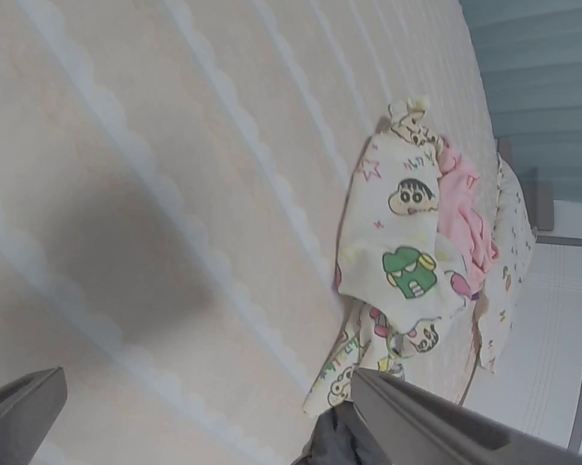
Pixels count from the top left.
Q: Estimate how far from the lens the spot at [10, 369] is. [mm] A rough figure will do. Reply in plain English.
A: As far as I can tell, the spot at [10, 369] is 98 mm from the camera.
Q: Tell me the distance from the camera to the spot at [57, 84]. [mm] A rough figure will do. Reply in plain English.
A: The z-distance from the camera to the spot at [57, 84] is 108 mm.
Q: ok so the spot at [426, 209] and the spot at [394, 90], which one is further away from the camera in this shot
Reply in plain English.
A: Of the pair the spot at [426, 209] and the spot at [394, 90], the one farther out is the spot at [394, 90].
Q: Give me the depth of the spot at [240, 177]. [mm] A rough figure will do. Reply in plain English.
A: From the viewpoint of this photo, the spot at [240, 177] is 199 mm away.
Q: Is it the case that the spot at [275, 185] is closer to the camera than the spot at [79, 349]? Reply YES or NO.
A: NO
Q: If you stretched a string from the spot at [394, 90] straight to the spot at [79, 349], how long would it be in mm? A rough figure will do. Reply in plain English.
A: The Euclidean distance from the spot at [394, 90] to the spot at [79, 349] measures 423 mm.
